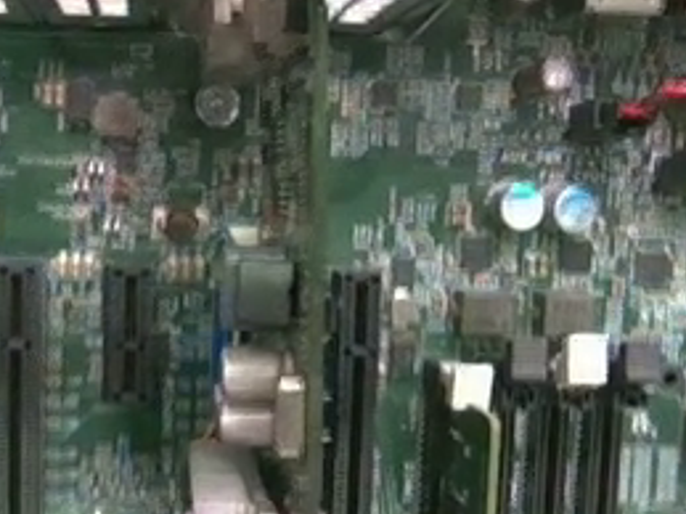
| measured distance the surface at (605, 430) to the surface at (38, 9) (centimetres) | 12.9 |
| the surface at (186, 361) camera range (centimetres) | 19.3 |
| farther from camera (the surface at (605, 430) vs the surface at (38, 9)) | surface at (605, 430) |
